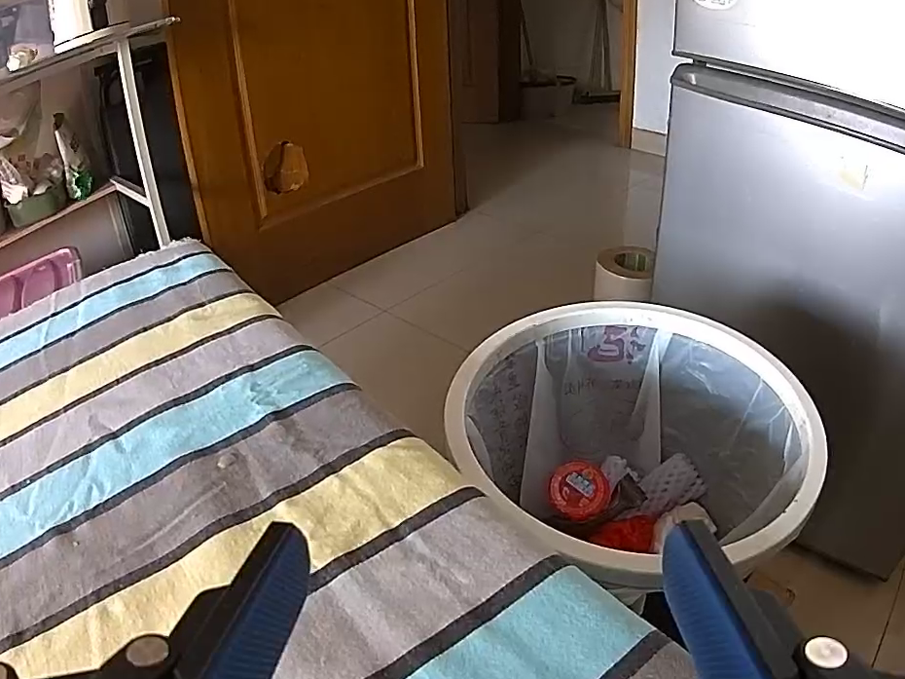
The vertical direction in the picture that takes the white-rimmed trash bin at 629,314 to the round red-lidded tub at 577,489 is down.
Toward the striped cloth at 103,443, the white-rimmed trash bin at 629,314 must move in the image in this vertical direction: down.
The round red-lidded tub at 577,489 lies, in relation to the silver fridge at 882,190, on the left side of it in the image.
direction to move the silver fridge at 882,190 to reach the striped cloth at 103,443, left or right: left
